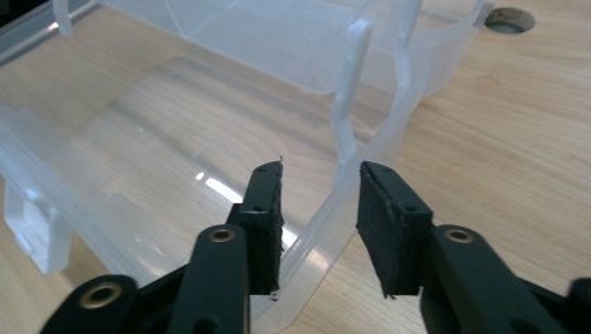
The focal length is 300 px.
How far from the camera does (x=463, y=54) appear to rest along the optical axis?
0.992ft

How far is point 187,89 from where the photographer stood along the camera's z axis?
33.6cm

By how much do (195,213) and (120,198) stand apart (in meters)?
0.08

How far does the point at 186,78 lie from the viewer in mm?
348

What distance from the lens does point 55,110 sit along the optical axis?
352 mm

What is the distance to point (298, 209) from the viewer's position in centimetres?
23.5

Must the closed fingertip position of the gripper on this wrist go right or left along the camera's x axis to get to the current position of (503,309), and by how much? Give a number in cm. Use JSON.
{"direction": "right", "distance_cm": 2.5}

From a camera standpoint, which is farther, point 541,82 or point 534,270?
point 541,82

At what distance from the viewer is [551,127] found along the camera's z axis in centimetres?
24.3

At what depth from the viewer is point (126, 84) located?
362 mm

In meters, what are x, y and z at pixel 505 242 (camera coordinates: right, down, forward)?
(0.140, 0.051, 0.200)

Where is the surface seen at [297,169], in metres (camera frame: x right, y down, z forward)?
(0.002, 0.002, 0.256)

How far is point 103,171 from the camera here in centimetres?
28.7

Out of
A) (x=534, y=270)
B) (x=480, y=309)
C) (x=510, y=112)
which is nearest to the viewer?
(x=480, y=309)

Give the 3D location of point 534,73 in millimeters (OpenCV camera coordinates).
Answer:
(220, -86, 276)

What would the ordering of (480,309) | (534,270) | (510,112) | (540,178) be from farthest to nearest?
(510,112) → (540,178) → (534,270) → (480,309)

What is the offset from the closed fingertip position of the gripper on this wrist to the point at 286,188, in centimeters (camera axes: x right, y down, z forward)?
(-1.6, 1.1, 13.5)

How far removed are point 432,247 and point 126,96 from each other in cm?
37.1

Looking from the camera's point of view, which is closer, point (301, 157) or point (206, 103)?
point (301, 157)

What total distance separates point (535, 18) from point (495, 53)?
0.07 metres

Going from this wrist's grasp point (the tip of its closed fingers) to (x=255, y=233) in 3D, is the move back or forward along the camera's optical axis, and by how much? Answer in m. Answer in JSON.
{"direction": "back", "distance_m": 0.037}

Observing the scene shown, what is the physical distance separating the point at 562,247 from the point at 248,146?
0.24 m

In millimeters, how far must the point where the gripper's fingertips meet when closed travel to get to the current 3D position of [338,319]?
120

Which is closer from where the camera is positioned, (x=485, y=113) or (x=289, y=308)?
(x=289, y=308)

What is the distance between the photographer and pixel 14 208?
205 millimetres

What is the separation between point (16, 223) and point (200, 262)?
22.4cm
